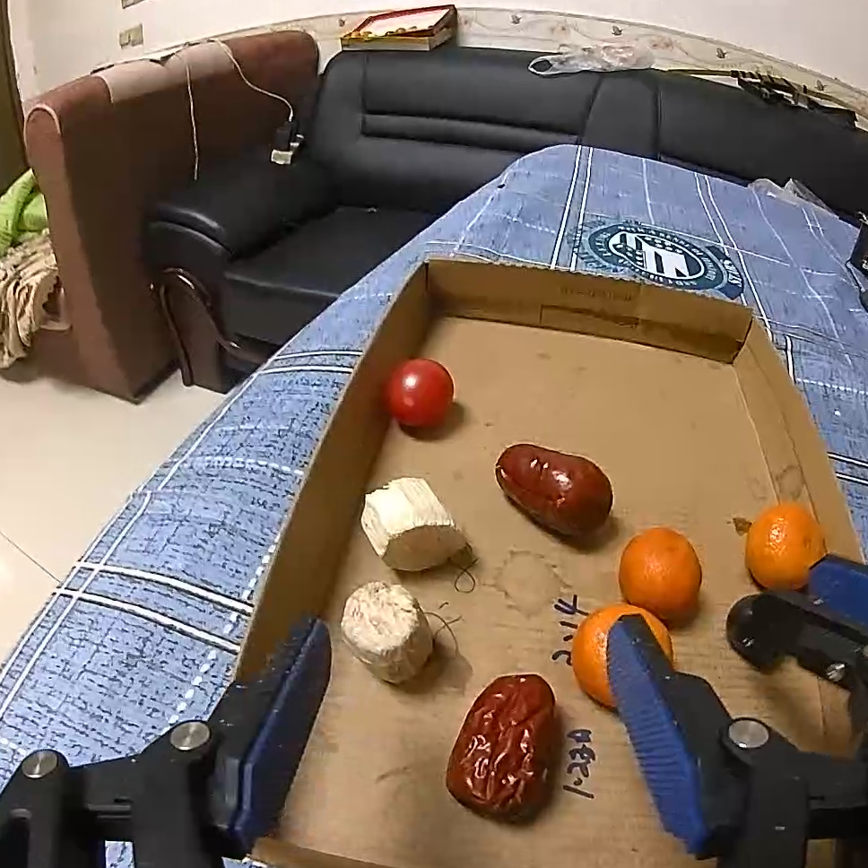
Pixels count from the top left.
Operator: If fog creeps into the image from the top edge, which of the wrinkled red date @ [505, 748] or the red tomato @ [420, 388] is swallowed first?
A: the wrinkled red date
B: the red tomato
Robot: B: the red tomato
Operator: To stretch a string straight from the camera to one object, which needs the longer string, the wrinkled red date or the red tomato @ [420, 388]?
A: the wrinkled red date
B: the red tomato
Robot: B: the red tomato
